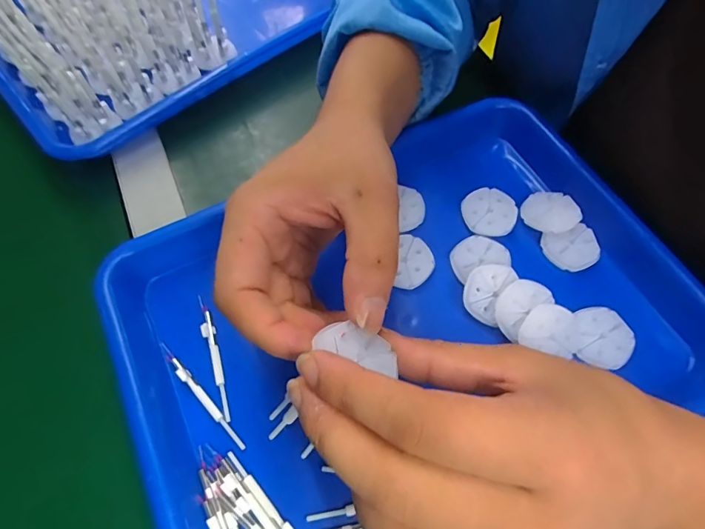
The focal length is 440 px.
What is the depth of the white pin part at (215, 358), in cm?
26.5
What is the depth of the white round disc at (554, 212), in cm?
30.5
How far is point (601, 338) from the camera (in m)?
0.27
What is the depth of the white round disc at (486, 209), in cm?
30.8
